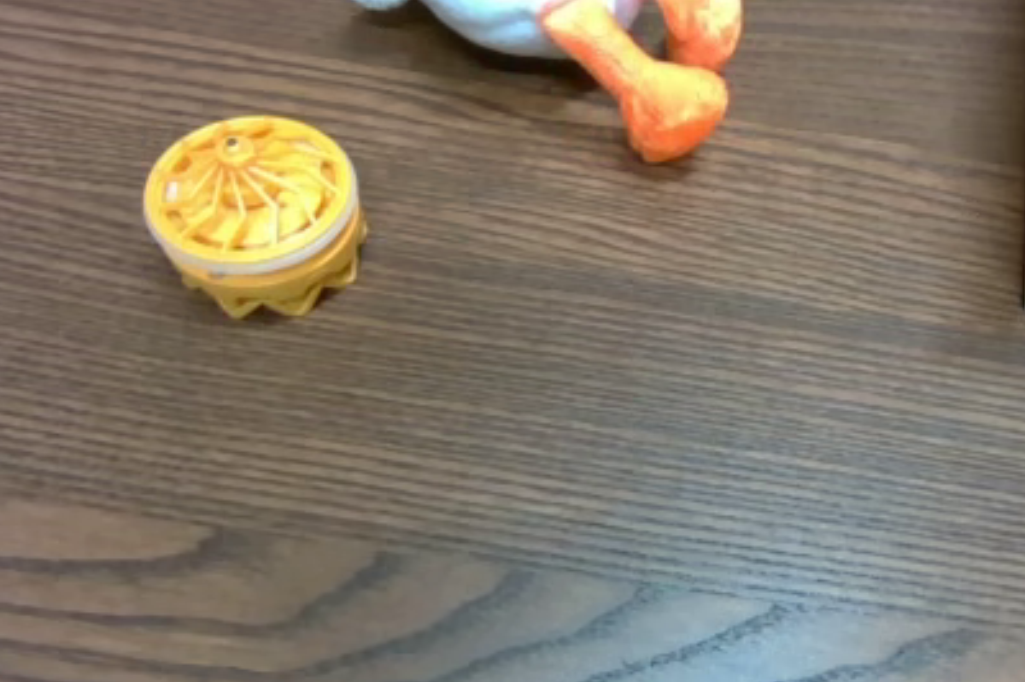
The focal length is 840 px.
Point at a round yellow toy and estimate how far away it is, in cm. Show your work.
Pixel: (254, 216)
Endpoints: (205, 126), (316, 298)
Apparent size = √((316 - 205)² + (298 - 126)²) = 205 px
True size ≈ 5.0 cm
Depth = focal length × true size / apparent size = 840 × 5.0 / 205 = 20.5 cm
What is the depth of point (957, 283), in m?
0.253
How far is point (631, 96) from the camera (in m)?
0.237
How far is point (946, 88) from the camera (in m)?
0.293
